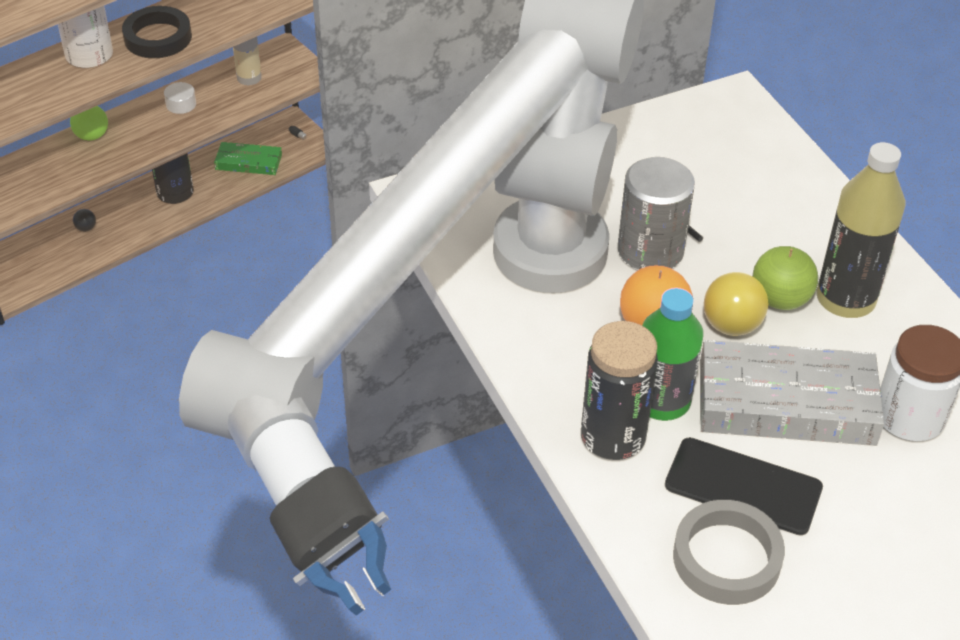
- Work out which of pixel (667,155) and the box at (790,393) is closer to the camera.
- The box at (790,393).
- Is pixel (620,115) farther from the camera than the jar at (618,390)? (Y/N)
- Y.
- From where the camera stands, is the can at (655,213) or pixel (693,68) closer?
- The can at (655,213).
- Give me the depth of pixel (516,45).
- 1.53 meters.
- What's the z-distance of pixel (374,548) from the camera?
- 1.31 meters.
